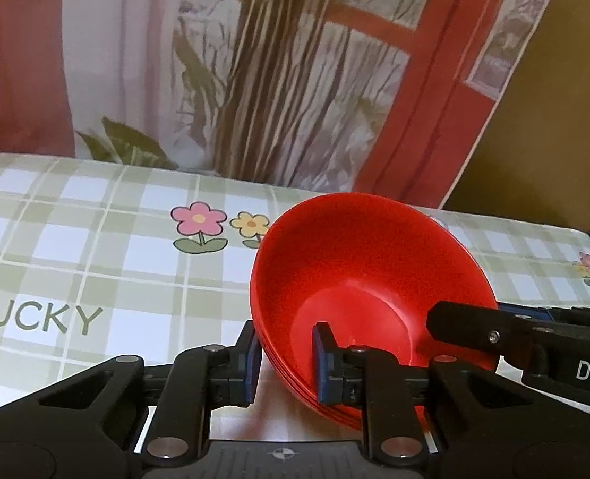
<question>Who is nearer to the camera, the red bowls seen at [372, 280] or the point at [541, 172]? Return JSON.</question>
<answer>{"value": "red bowls seen at [372, 280]"}</answer>
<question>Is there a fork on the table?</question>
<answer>No, there is not.</answer>
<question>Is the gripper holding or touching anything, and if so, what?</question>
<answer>The gripper's jaws are positioned at the red bowl, although it is unclear whether they are holding it firmly.</answer>
<question>Estimate, in the real 3D scene, the distance from the red bowls seen at [372, 280] to the tabletop seen at [25, 260]. I need it in centimetres. Return JSON.</question>
<answer>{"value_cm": 20.9}</answer>
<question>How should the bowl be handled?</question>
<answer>It should be gripped gently by its rim and kept level when it is set down.</answer>
<question>Let me check the distance from the point at [469, 393] to the point at [448, 276]. I need it in centimetres. Return JSON.</question>
<answer>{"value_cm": 13.6}</answer>
